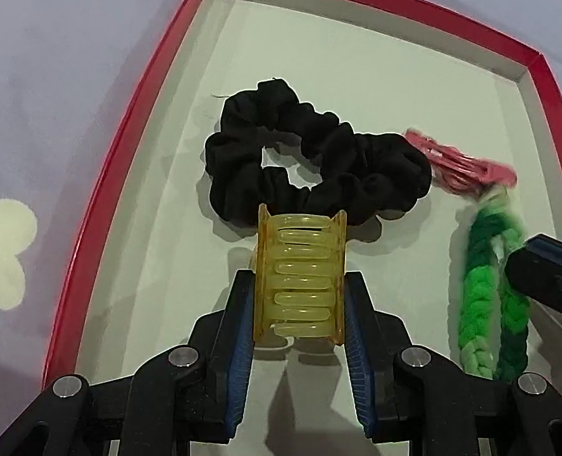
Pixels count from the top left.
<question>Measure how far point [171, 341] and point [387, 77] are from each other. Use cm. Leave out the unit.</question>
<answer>15.9</answer>
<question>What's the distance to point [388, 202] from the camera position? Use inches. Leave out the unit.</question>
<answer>5.5</answer>
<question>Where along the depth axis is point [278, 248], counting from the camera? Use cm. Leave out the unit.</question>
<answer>11.0</answer>
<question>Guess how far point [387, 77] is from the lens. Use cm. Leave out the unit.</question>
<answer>18.5</answer>
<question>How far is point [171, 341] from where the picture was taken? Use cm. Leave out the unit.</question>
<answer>12.1</answer>
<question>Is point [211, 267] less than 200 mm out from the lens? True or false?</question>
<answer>True.</answer>
